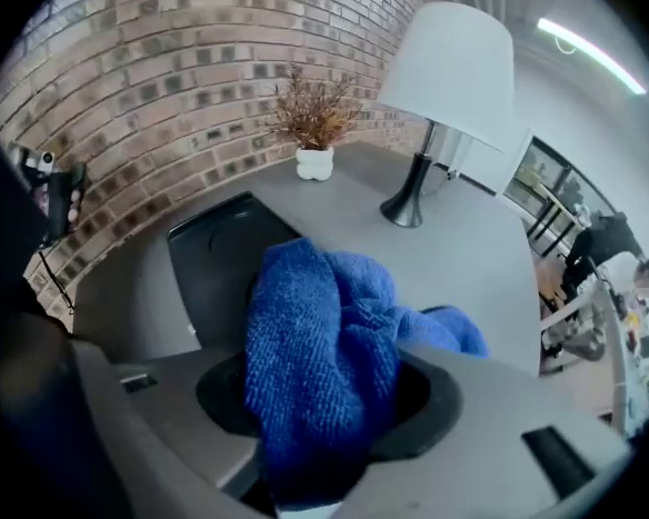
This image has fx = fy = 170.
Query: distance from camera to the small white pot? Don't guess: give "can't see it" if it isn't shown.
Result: 38.2 centimeters.
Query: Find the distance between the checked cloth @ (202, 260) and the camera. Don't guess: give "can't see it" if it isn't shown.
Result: can't see it
